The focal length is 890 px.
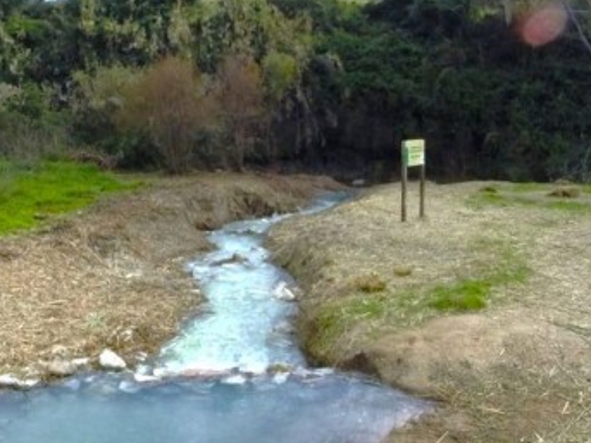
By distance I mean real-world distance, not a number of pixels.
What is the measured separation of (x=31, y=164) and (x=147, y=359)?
55.0ft

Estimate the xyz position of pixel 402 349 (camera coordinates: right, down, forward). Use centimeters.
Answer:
(139, 166, 1168)

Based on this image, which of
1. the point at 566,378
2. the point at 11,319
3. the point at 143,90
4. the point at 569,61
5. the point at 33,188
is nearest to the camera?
the point at 566,378

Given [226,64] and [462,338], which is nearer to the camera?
[462,338]

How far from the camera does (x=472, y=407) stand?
397 inches

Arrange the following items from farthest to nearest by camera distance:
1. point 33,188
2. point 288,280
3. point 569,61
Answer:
1. point 569,61
2. point 33,188
3. point 288,280

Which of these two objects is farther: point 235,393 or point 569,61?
point 569,61

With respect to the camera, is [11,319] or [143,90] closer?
[11,319]

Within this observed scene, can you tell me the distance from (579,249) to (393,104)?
841 inches

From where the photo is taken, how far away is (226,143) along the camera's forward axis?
32.1 metres

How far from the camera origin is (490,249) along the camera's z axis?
56.5 ft

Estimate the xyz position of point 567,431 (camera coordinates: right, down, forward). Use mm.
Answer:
(2764, 2135, 9094)

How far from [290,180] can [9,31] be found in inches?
641

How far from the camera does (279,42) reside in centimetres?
3702

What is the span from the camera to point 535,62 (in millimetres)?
37176

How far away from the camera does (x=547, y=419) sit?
31.1ft

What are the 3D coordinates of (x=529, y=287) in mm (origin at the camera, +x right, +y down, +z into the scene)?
(3722, 1040, 14232)

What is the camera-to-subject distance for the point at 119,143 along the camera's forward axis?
1214 inches

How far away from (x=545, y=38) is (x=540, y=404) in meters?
29.7

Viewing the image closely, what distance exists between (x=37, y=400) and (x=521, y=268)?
8.54m

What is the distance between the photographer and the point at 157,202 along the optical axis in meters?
23.5

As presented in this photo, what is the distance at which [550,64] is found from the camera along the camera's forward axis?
120ft

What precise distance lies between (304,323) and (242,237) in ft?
29.9
